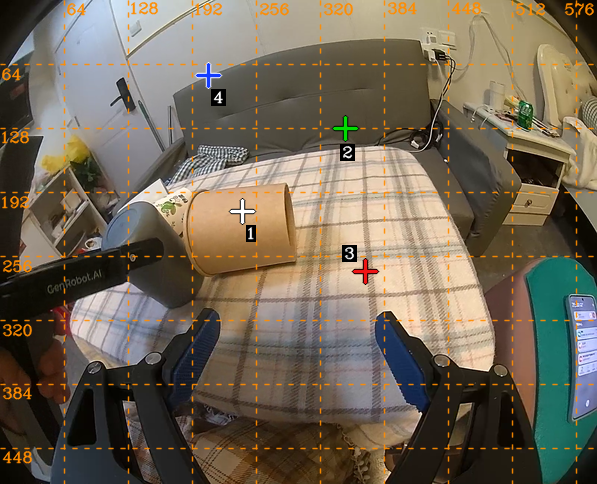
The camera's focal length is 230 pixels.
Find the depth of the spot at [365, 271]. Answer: 200 mm
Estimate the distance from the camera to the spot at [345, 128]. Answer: 830 mm
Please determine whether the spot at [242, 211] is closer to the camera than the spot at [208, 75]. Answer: yes
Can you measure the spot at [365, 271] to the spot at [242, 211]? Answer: 118 mm
